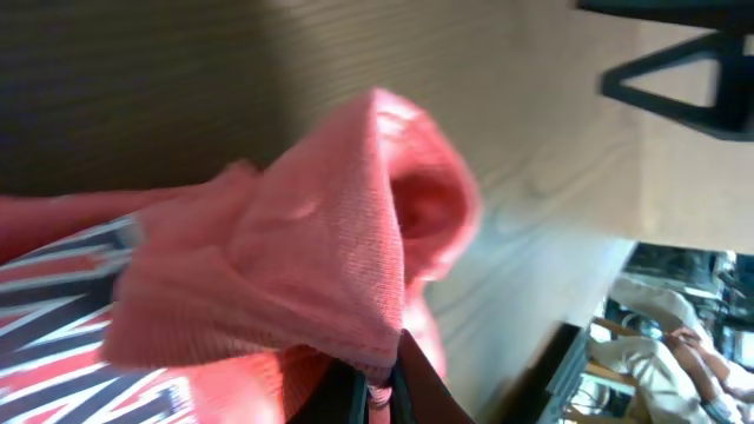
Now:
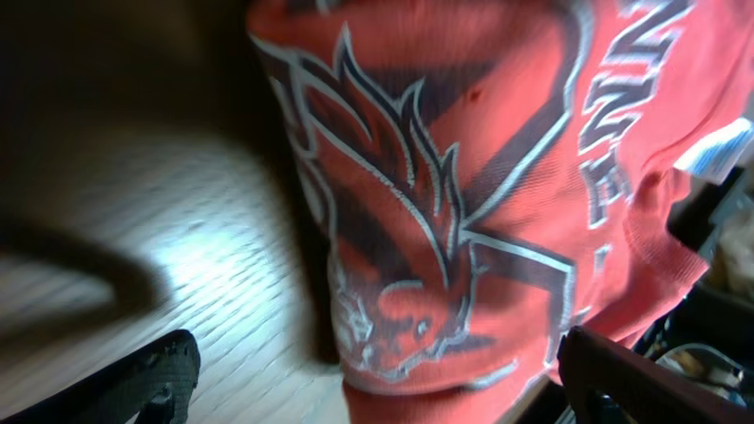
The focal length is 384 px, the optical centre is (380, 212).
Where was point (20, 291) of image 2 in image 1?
out of view
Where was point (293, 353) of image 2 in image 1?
out of view
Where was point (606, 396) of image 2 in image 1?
on the gripper
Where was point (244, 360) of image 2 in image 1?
out of view
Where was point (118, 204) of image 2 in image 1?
out of view
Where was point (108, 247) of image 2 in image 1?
out of view
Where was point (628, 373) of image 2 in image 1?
on the gripper
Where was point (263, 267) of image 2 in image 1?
out of view
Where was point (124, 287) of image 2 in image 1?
out of view
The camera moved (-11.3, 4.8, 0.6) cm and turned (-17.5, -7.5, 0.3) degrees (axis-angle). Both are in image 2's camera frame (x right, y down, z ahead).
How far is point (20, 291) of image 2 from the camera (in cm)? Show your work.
Match in image 1: out of view, so can't triangulate
Depth by eye ~ 8.5 cm
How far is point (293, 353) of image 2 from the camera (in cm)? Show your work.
Match in image 1: out of view, so can't triangulate
Depth by eye ~ 13.9 cm
